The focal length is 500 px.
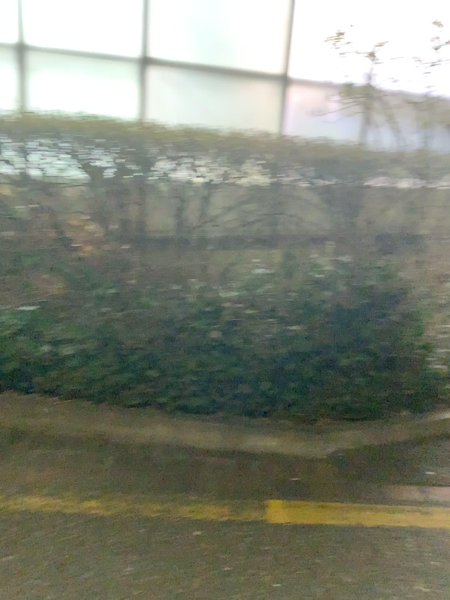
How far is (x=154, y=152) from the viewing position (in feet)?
7.13

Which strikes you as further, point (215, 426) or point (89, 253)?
point (215, 426)

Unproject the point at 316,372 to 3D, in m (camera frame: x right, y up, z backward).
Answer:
(0.47, -0.41, -2.55)

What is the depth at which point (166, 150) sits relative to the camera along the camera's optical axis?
2.17 metres

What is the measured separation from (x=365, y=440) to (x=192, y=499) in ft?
3.28

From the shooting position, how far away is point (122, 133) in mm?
2166

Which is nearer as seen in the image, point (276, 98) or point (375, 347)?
point (375, 347)

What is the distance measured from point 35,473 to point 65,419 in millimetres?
399

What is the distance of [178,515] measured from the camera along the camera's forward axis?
81.0 inches

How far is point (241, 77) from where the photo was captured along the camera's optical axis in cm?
345

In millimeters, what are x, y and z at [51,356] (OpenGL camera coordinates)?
(-921, -335, -2660)

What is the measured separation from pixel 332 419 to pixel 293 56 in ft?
8.20

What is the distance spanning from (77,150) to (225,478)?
1.62m

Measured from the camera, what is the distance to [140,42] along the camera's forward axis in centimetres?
318

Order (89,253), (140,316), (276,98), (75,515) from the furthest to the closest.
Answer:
1. (276,98)
2. (140,316)
3. (89,253)
4. (75,515)

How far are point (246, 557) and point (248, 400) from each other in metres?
0.85

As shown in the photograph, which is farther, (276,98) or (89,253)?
(276,98)

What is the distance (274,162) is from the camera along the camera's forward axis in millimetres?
2182

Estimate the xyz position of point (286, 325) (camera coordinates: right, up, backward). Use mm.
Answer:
(308, -161, -2486)

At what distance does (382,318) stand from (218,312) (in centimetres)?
81

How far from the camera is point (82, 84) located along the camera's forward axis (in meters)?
3.14

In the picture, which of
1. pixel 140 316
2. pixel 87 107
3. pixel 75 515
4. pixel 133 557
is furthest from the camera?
pixel 87 107

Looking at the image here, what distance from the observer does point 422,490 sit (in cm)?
237
